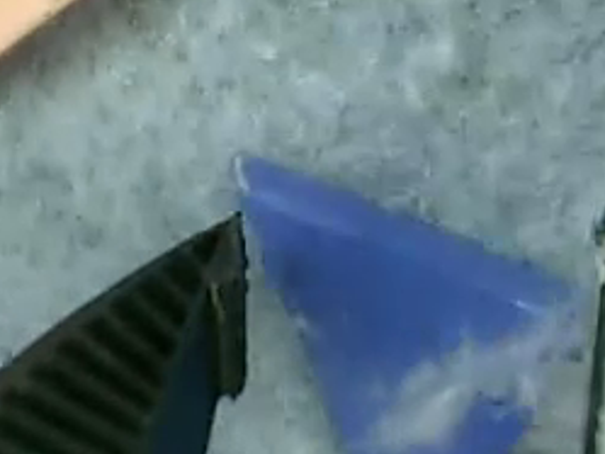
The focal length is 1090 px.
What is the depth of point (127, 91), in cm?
13.2
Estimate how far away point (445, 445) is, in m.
0.14
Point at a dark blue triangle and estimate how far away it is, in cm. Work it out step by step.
Location: (358, 294)
Endpoints: (317, 375), (540, 272)
Size in pixels = sqrt((540 - 317)^2 + (375 - 272)^2) = 246 px
Real size ≈ 3.0 cm
Depth = focal length * real size / size in pixels = 1090 * 3.0 / 246 = 13.3 cm
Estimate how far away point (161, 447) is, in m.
0.10
